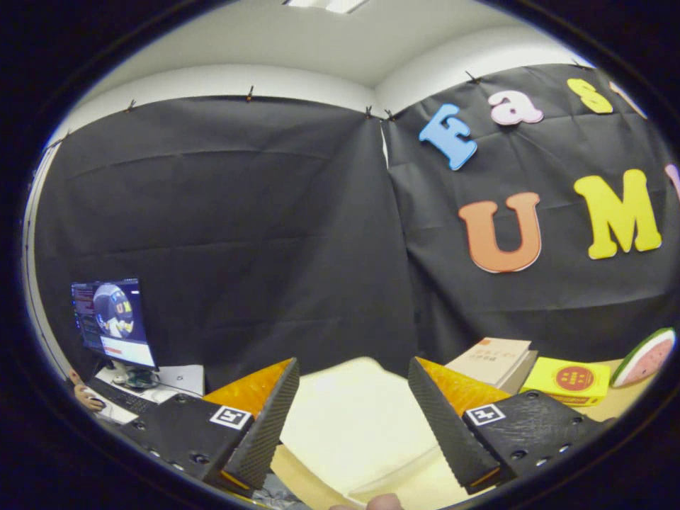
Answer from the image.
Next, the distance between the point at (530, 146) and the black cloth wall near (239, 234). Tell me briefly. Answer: Around 116.1 cm.
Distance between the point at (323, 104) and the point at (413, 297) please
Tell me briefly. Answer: Around 116.0 cm, point to point.
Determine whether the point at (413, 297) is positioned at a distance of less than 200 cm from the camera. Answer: Yep.
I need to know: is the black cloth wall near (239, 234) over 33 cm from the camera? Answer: Yep.
